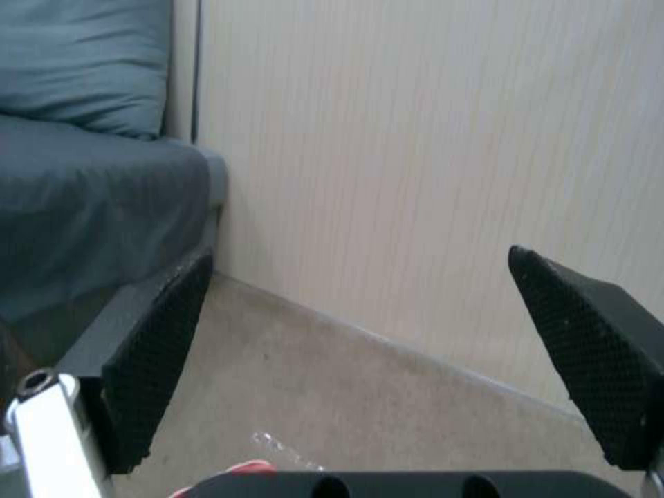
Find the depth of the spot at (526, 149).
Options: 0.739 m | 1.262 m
0.739 m
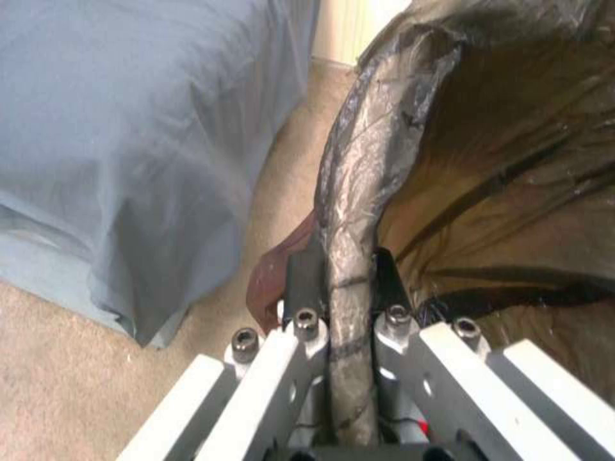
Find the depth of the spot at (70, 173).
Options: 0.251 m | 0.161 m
0.251 m
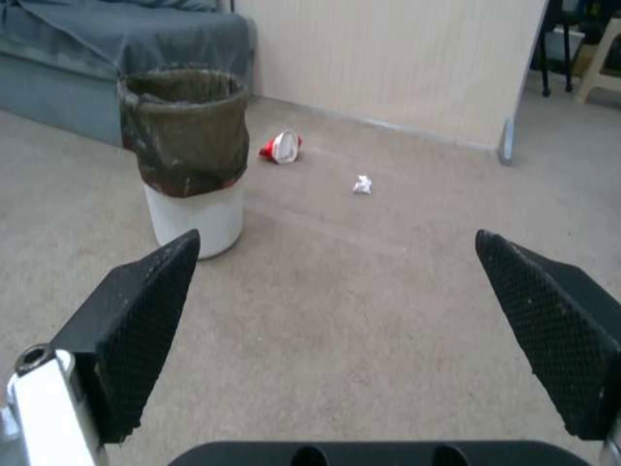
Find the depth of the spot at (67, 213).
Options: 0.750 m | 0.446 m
0.750 m
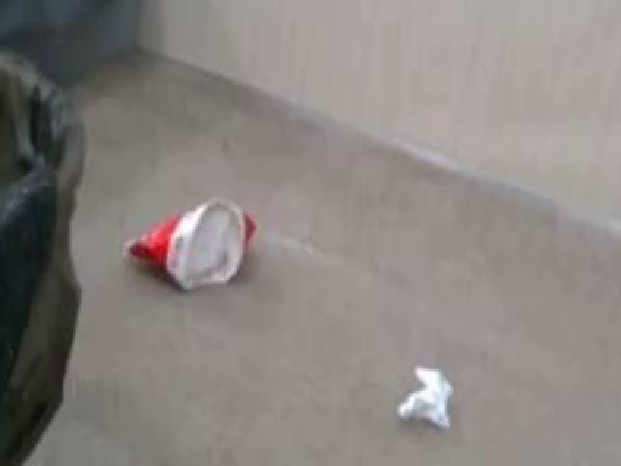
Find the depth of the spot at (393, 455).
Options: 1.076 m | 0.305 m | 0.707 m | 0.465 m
0.707 m
